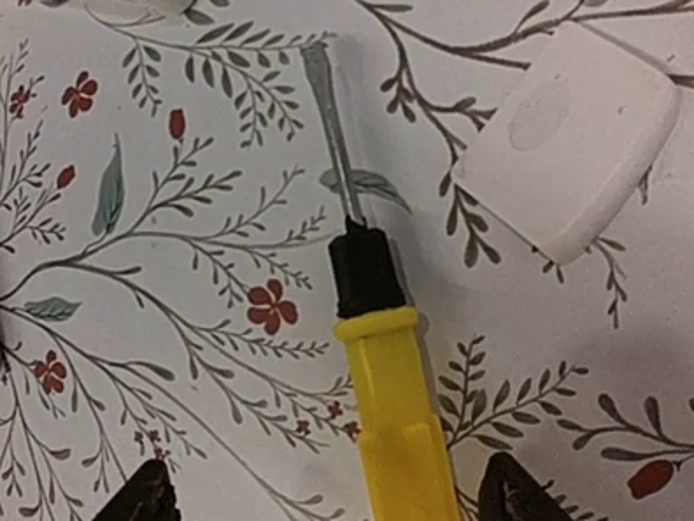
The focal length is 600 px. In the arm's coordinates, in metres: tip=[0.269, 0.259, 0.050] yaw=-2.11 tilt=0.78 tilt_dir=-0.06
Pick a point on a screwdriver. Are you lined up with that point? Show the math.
Screwdriver: at (407, 463)
Spot straight below the gripper: (378, 453)
Offset right in the picture ~ 0.007 m
Offset up in the picture ~ -0.003 m
Picture right, in the arm's axes = (cos(yaw), sin(yaw)) = (cos(-2.11), sin(-2.11)) = (-0.513, -0.858)
Picture up, in the arm's axes = (-sin(yaw), cos(yaw)) = (0.858, -0.513)
Move = offset right * picture right + offset up * picture up = 0.007 * (-0.513, -0.858) + (-0.003) * (0.858, -0.513) = (-0.006, -0.004) m
New position = tip + move = (0.269, 0.259) + (-0.006, -0.004) = (0.263, 0.255) m
Distance to move = sqrt((-0.006)**2 + (-0.004)**2) = 0.007 m
Lined up (within 0.02 m)? 0.007 < 0.02, so yes
